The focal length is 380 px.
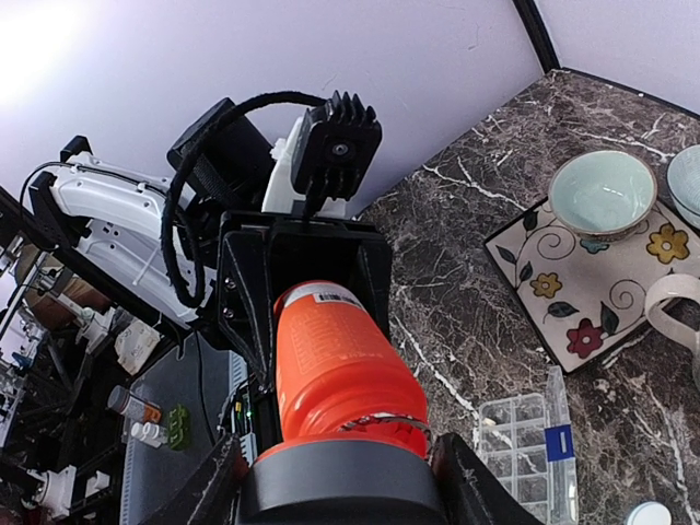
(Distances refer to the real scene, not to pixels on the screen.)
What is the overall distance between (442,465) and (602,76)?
2.433 ft

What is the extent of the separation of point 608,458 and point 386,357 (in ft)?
0.891

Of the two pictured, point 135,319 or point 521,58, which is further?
point 135,319

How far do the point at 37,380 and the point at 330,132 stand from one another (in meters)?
3.658

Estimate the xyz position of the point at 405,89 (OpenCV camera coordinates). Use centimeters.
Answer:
(11.8, -31.4, 61.9)

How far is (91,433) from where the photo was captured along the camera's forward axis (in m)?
2.486

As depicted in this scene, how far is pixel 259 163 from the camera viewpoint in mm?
256

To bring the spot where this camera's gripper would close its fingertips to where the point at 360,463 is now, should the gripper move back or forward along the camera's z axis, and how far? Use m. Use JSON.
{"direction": "back", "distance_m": 0.025}

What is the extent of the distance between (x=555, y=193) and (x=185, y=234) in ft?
1.224

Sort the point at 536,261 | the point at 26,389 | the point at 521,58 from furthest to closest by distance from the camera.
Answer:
the point at 26,389
the point at 521,58
the point at 536,261

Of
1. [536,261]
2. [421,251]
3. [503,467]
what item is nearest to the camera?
[503,467]

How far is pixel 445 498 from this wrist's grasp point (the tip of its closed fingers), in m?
0.031

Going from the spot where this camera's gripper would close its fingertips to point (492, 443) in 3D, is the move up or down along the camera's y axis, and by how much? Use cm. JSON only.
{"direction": "down", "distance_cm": 11.8}

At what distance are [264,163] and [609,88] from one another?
59.1cm

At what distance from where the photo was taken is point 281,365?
5.64 inches

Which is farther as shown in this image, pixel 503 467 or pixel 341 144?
pixel 503 467

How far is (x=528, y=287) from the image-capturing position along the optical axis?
0.371m

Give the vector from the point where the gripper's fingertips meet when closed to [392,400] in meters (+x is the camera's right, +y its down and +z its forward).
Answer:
(0.016, -0.009, 0.017)

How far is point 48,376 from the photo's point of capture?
2.605 meters

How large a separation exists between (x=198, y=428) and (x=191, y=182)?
483 mm

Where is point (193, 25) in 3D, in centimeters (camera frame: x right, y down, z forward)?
(-23.3, -37.8, 48.2)

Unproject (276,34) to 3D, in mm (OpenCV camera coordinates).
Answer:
(-103, -370, 523)

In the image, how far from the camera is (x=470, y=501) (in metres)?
0.064

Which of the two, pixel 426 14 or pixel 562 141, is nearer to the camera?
pixel 562 141

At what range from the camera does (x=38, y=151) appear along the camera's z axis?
1.675 ft

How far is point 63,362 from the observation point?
2.826m

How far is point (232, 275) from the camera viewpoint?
19.0 cm
